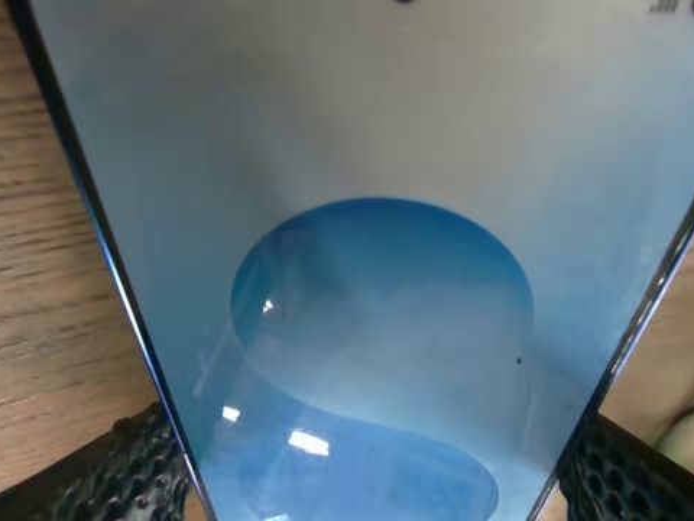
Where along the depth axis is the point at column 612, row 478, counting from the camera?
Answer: 7.5 cm
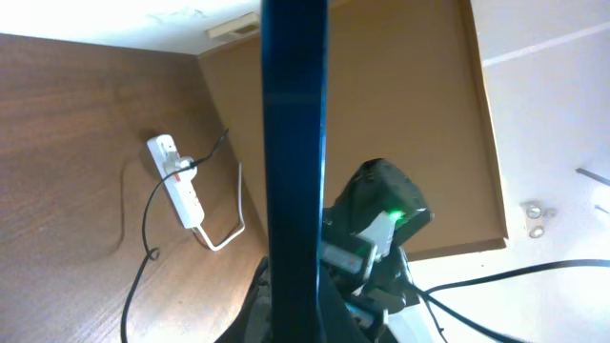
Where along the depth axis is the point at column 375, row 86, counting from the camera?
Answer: 89.6 cm
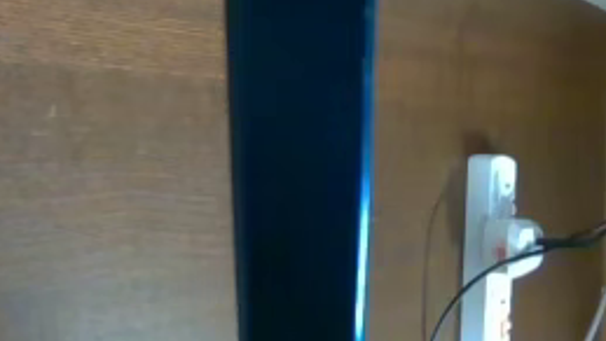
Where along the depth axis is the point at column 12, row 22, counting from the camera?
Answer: 34.6 cm
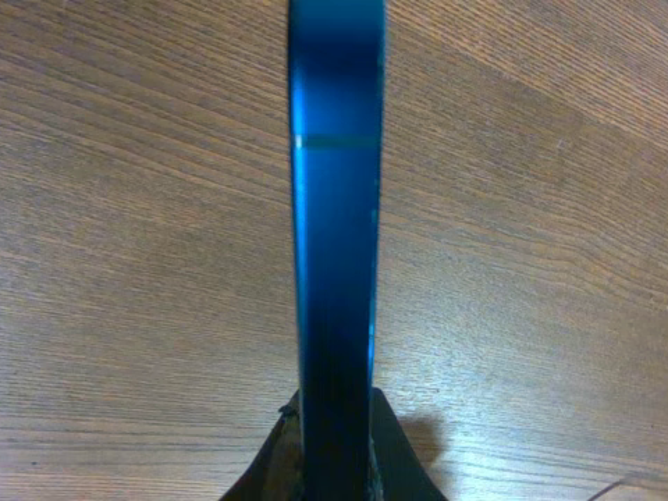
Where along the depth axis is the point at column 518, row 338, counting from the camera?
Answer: 30.8 cm
